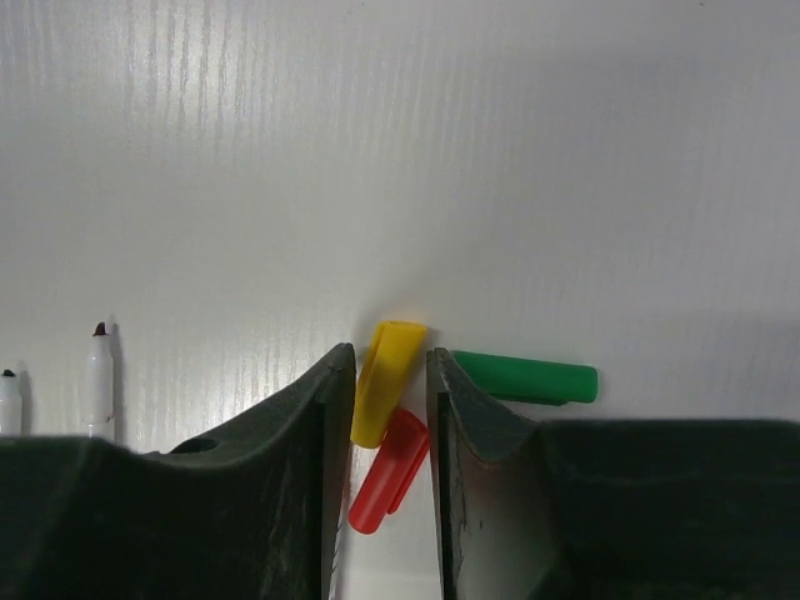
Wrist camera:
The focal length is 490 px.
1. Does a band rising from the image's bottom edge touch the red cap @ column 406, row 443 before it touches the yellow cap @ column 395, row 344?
yes
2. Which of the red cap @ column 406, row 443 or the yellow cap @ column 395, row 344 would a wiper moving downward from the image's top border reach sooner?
the yellow cap
